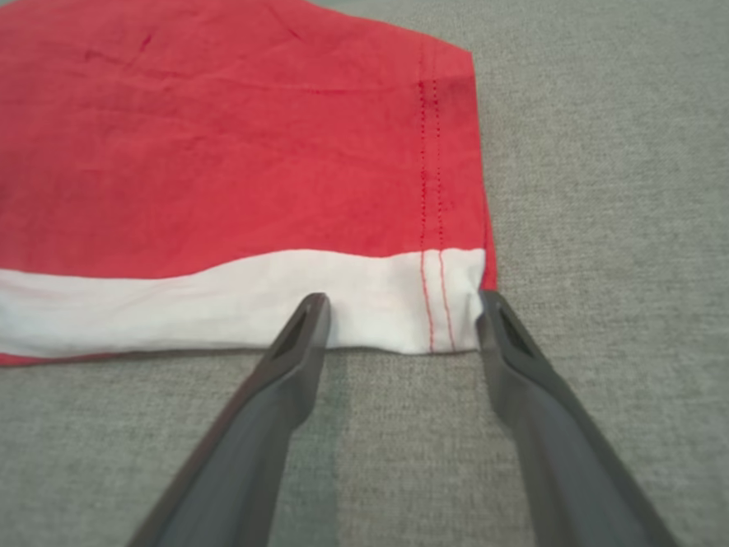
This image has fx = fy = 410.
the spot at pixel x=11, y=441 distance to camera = 4.7 inches
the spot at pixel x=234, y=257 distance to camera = 5.0 inches
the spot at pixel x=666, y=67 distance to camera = 5.6 inches
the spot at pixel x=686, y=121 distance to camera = 4.9 inches
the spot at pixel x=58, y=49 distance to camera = 5.8 inches
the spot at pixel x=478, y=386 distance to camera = 3.6 inches
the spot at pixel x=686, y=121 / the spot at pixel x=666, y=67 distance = 1.4 inches
